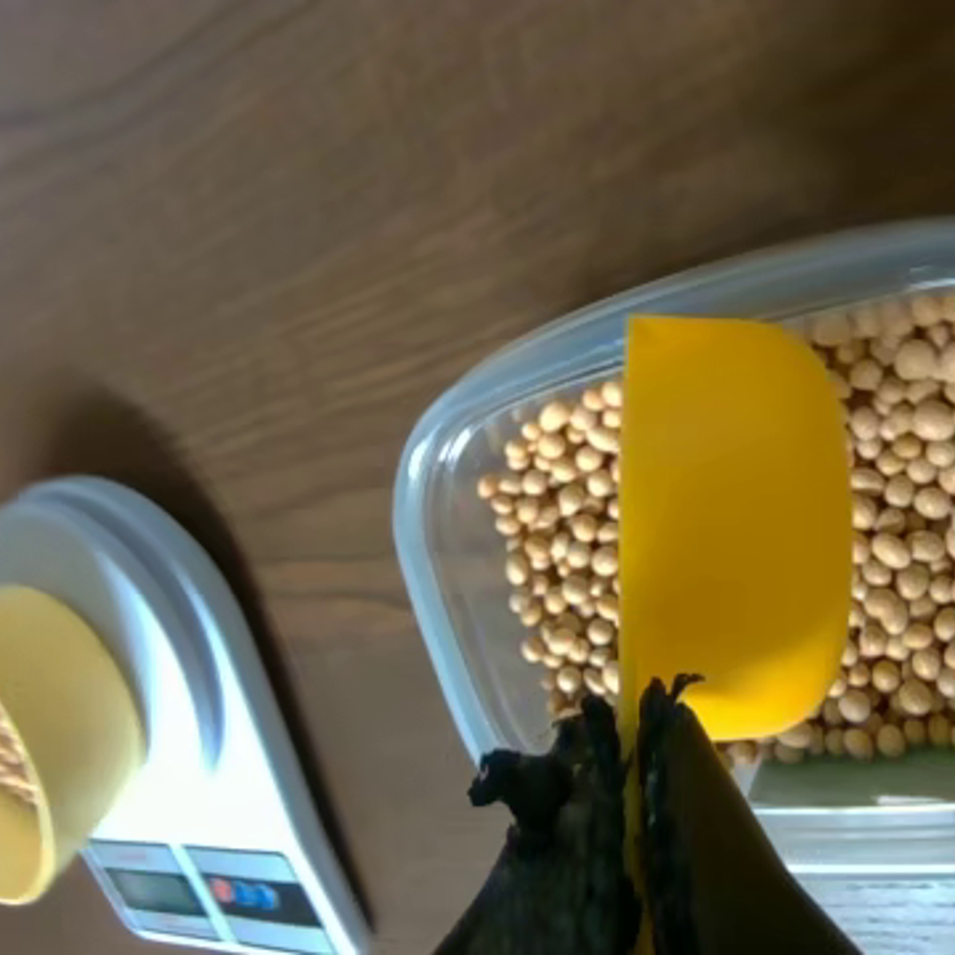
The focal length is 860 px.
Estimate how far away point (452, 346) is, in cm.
26.6
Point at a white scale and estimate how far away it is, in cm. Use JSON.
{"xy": [208, 852], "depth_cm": 35.8}
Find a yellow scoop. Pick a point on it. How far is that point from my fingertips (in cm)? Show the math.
Where the fingertips would meet: at (602, 789), depth ≈ 9.5 cm
Yellow scoop: at (733, 460), depth ≈ 11.7 cm
Ahead = object depth − fingertip depth = 11.7 − 9.5 = 2.2 cm
Right of the fingertips ≈ 1.8 cm
Down from the fingertips ≈ -3.7 cm
Total distance = √(ahead² + right² + down²) = √(2.2² + 1.8² + (-3.7)²) = 4.7 cm
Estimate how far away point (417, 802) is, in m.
0.325
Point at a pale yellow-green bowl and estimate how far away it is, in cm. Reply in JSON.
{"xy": [3, 635], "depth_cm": 28.9}
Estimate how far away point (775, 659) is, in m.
0.114
